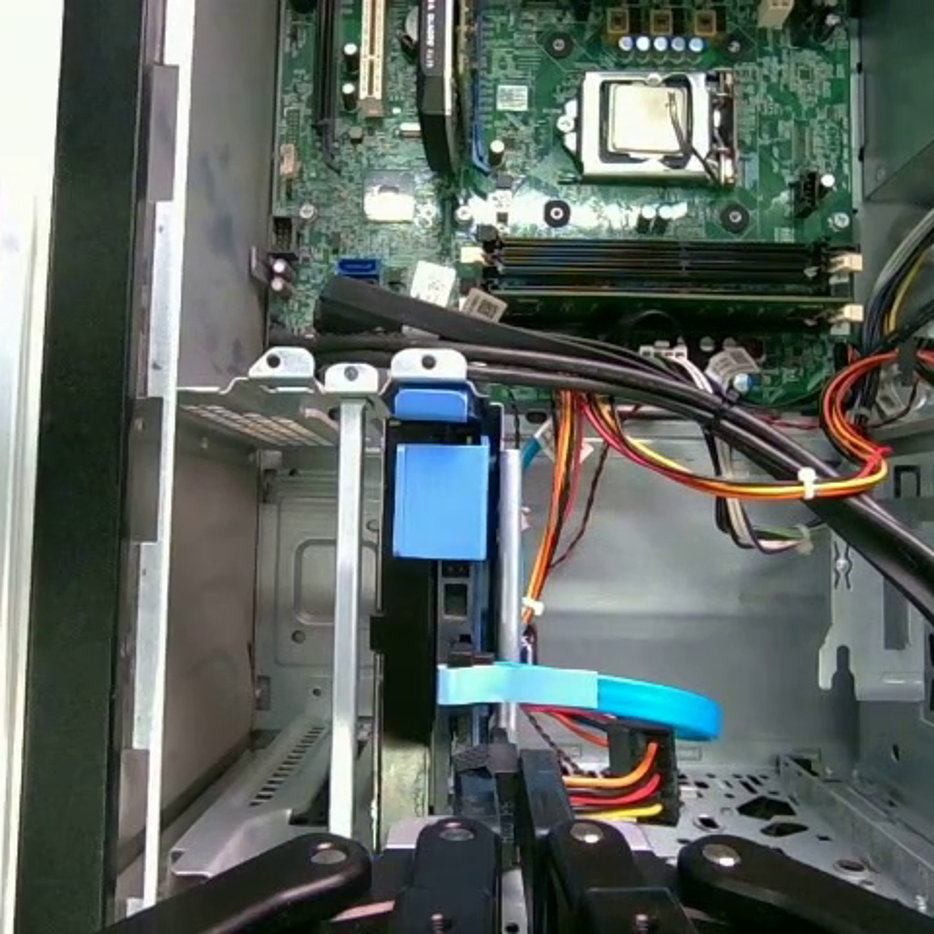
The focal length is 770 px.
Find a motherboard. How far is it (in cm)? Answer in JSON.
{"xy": [610, 170], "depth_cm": 32.0}
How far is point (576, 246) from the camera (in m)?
0.315
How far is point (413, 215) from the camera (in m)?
0.324
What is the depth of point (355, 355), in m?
0.259
